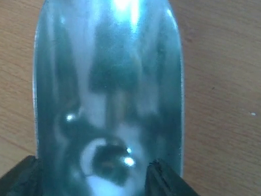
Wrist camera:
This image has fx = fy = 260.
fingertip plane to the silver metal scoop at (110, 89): 0.02 m
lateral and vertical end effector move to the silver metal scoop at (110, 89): Right 0.01 m and up 0.02 m
